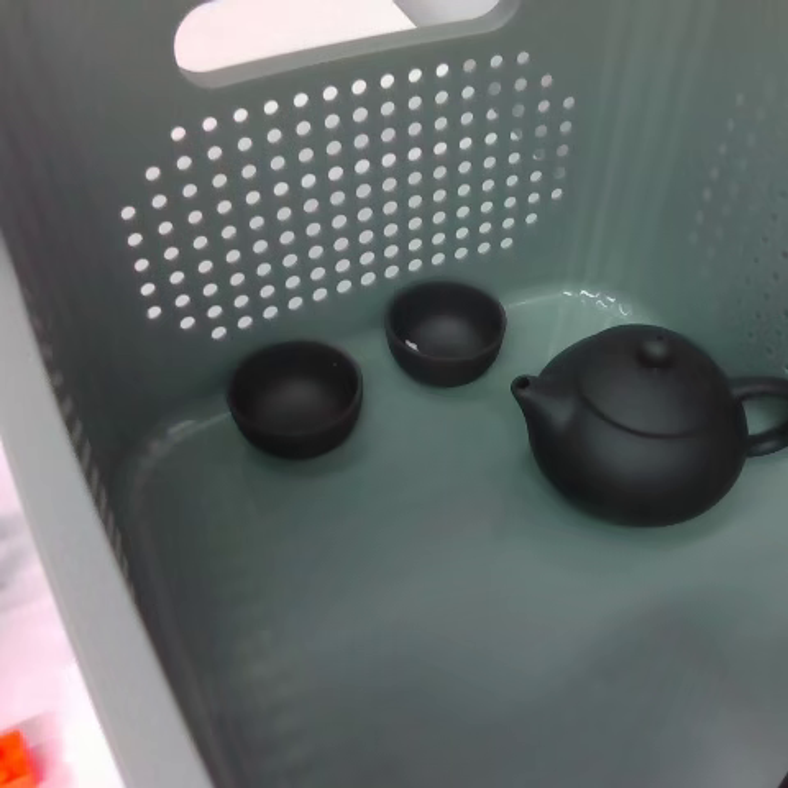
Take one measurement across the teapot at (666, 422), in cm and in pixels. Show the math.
Real size ≈ 7.4 cm
Endpoints: (611, 329), (714, 502)
Apparent size = √((714 − 611)² + (502 − 329)²) = 201 px
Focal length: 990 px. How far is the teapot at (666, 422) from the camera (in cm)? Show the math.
Distance = focal length × real size ÷ apparent size = 990 × 7.4 ÷ 201 = 36.4 cm
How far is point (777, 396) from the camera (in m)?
0.39
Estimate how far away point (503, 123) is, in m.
0.36
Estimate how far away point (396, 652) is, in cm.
33.3
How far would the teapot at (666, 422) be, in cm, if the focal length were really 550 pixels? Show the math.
Distance = focal length × real size ÷ apparent size = 550 × 7.4 ÷ 201 = 20.2 cm
